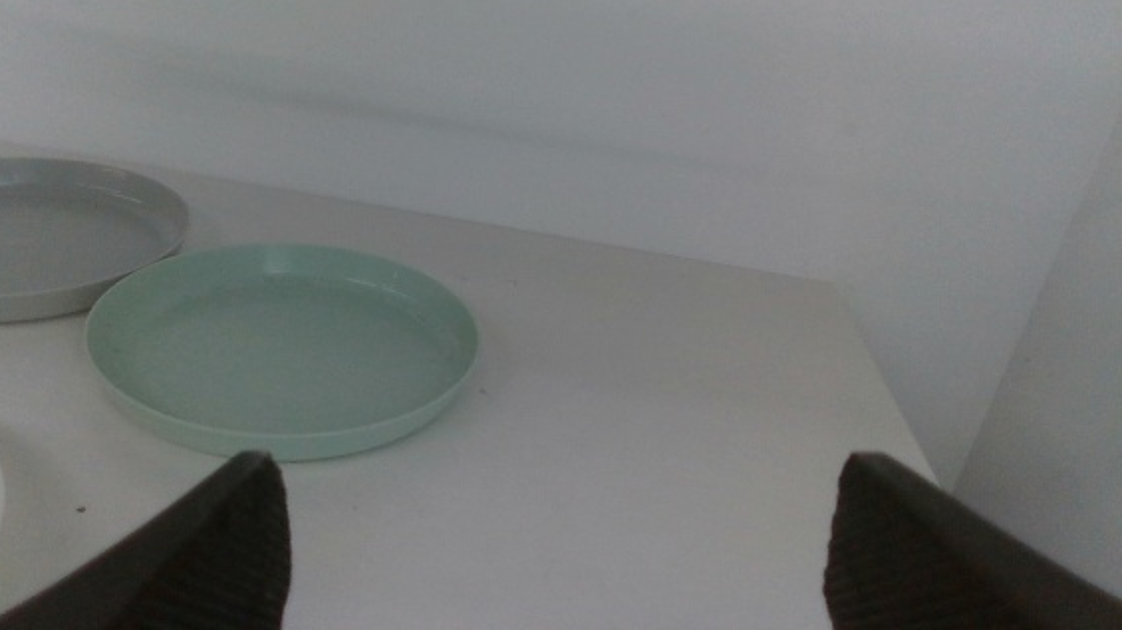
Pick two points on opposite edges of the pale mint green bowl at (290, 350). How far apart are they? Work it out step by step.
True size ≈ 17.9 cm
Edge pixels: (90, 352), (477, 352)
Size in the image = 477 - 90 = 387 px
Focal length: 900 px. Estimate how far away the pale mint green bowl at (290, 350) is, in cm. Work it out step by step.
Distance = focal length × true size / size in the image = 900 × 17.9 / 387 = 41.6 cm
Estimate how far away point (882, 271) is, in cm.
63.1
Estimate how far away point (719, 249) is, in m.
0.64
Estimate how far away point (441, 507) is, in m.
0.36
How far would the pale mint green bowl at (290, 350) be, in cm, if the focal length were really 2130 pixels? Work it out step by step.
Distance = focal length × true size / size in the image = 2130 × 17.9 / 387 = 98.5 cm
